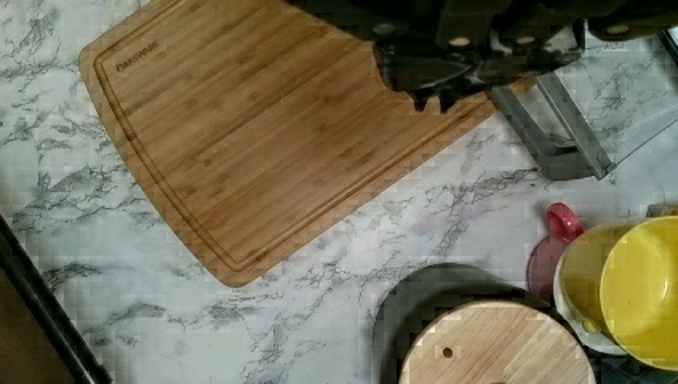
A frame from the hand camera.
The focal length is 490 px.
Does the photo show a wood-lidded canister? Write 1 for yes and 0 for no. 1
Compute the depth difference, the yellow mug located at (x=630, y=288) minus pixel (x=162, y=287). -11.6 centimetres
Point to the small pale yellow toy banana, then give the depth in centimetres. not in this picture
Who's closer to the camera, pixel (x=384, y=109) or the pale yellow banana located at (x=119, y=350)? pale yellow banana not found
